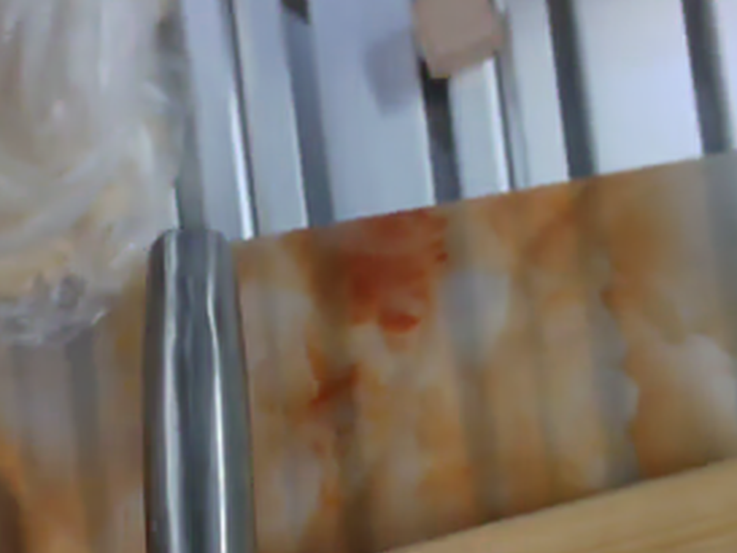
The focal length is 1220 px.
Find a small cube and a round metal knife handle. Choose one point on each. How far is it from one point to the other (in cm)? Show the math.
Small cube: pixel (460, 31), depth: about 36.0 cm
Round metal knife handle: pixel (201, 543), depth: about 15.3 cm
Difference in the image plane: about 15.4 cm
Depth difference = 36.0 - 15.3 = 20.7 cm
Total distance = sqrt(difference in the image plane^2 + depth difference^2) = sqrt(15.4^2 + 20.7^2) = 25.8 cm
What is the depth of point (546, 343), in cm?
37.1
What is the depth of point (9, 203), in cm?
33.5
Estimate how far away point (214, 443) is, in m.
0.155
